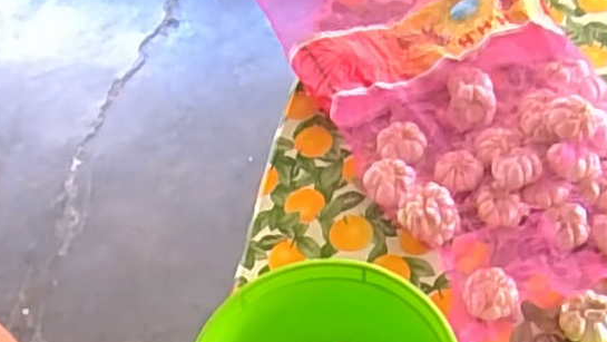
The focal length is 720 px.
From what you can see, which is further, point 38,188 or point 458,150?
point 38,188

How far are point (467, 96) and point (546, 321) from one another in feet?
0.932

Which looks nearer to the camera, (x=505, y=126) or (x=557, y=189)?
(x=557, y=189)

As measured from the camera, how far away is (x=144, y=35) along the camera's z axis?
6.549 feet

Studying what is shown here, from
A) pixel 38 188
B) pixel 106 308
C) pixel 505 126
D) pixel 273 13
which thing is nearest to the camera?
pixel 505 126

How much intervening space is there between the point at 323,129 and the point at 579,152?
30.7cm

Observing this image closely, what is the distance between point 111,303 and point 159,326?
12.2 centimetres

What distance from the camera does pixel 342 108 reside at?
0.903m

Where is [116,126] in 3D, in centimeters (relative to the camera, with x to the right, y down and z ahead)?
(-45.5, -10.8, 184.1)

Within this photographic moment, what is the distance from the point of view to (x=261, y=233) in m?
0.811

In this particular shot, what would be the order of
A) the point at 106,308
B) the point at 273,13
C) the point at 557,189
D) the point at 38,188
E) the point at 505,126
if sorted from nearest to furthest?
the point at 557,189, the point at 505,126, the point at 273,13, the point at 106,308, the point at 38,188

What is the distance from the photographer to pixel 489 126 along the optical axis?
844 millimetres

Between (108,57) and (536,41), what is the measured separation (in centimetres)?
133.4

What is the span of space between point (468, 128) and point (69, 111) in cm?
128.6

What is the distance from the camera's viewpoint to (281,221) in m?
0.824

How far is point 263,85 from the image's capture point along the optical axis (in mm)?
1911

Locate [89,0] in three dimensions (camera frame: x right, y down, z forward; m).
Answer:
(-0.597, -0.480, 2.132)

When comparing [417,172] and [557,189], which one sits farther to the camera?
[417,172]

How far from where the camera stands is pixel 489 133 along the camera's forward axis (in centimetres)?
84.2

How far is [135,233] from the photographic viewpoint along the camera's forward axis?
1.679 meters

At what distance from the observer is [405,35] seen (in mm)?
939

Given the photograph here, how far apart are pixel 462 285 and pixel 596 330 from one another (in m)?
0.141

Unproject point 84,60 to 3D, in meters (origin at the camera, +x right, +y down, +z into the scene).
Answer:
(-0.563, -0.285, 1.956)
